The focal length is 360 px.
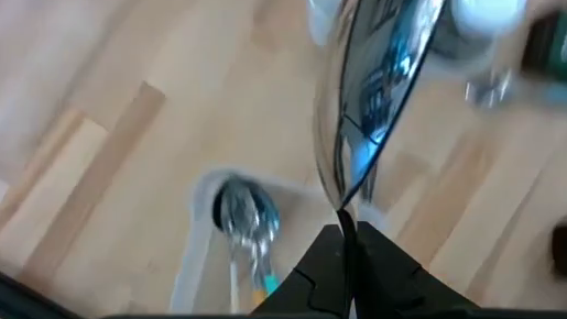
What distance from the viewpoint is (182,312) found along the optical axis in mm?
319

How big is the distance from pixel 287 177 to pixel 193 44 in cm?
14.3

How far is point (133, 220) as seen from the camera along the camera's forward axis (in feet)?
1.049

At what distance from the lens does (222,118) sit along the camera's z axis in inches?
12.65

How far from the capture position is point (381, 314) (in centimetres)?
6.5

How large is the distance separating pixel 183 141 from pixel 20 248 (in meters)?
0.167

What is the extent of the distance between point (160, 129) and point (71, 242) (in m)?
0.125

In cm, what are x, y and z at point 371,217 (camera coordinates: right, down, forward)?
(8.1, 5.3, 32.1)

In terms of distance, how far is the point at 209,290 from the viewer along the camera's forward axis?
0.319 meters

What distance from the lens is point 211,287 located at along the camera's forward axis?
0.319 meters

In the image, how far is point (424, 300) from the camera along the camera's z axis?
59 mm

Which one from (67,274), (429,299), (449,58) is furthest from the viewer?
(67,274)

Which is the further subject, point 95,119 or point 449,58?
point 95,119

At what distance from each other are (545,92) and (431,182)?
5.41 inches

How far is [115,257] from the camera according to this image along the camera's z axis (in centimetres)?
31.9

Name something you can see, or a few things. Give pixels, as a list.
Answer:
- metal spoon (372, 74)

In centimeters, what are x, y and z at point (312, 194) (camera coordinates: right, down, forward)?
(2.6, 3.1, 32.1)
